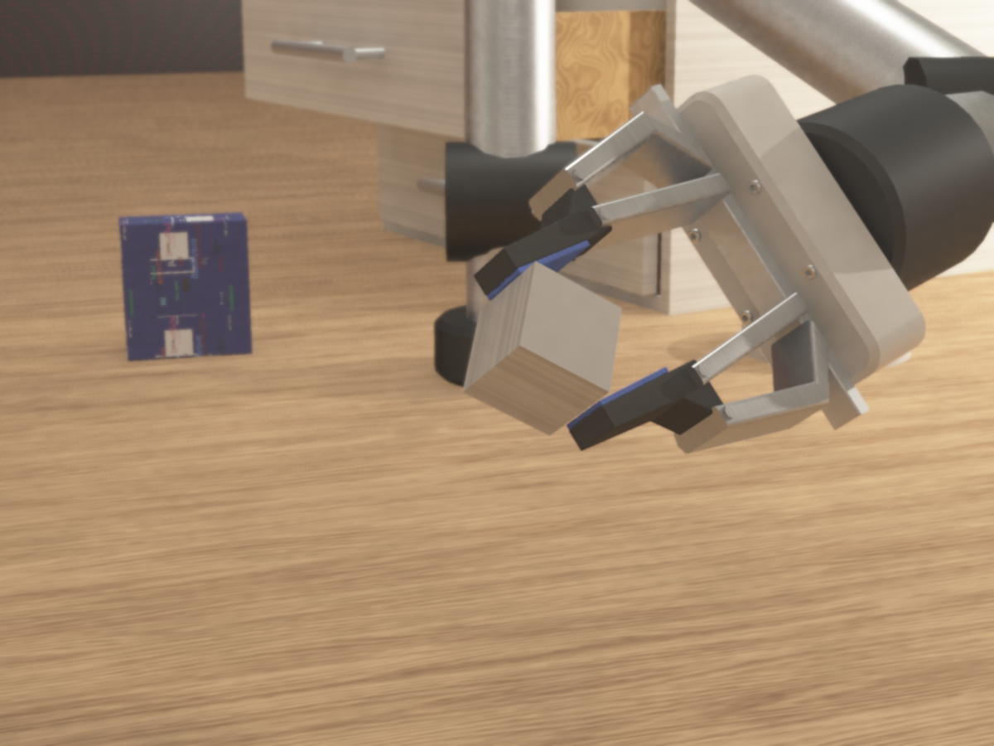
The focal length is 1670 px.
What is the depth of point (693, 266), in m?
1.141
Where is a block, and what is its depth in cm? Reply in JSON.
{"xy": [543, 350], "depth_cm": 47.7}
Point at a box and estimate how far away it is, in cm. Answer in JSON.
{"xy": [185, 285], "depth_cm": 101.3}
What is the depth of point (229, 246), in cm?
101.4
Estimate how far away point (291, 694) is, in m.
0.565
